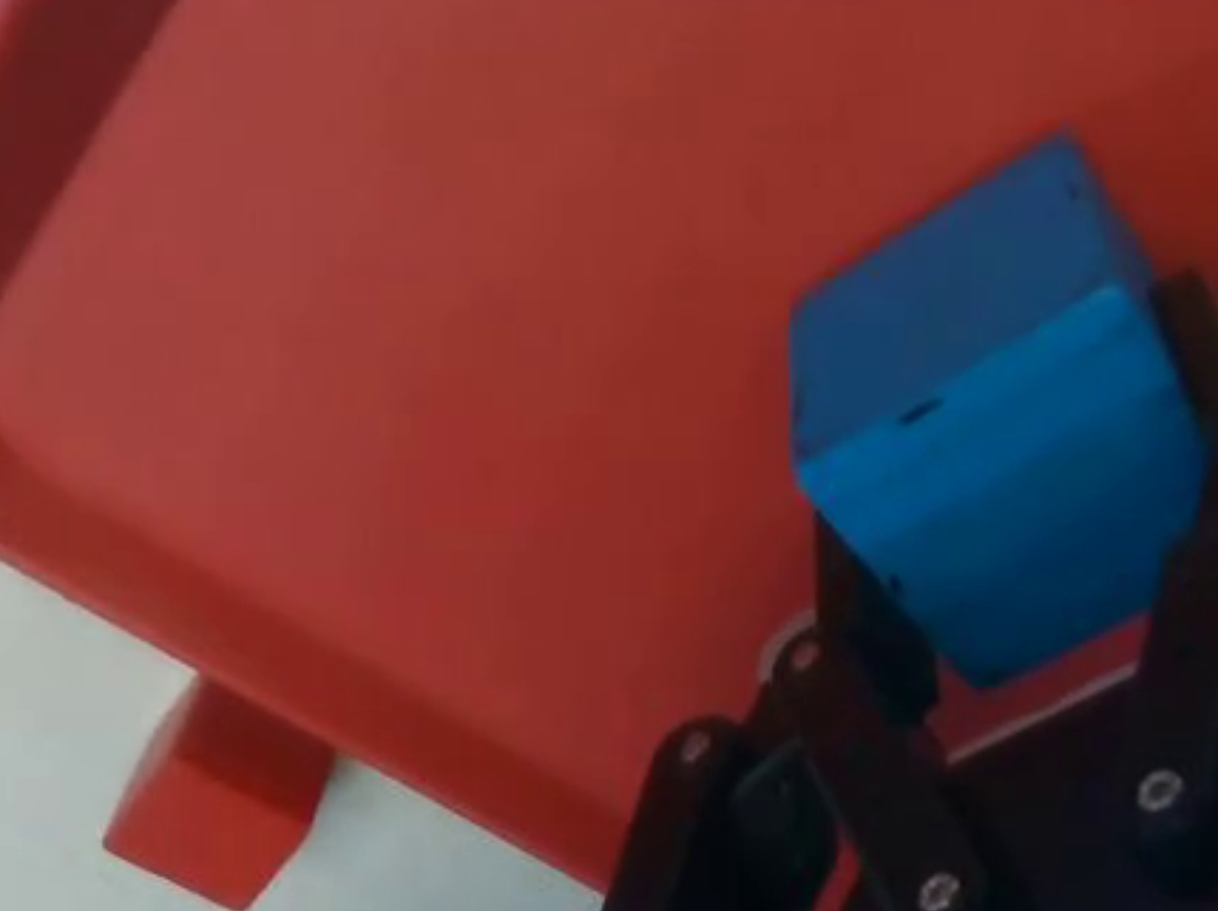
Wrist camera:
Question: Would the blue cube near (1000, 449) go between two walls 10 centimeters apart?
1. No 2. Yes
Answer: 2

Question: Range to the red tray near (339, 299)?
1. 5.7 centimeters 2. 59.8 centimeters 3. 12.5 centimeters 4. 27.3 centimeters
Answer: 4

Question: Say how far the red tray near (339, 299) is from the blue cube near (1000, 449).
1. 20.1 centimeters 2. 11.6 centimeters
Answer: 2

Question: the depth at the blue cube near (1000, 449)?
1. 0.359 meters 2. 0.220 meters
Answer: 2

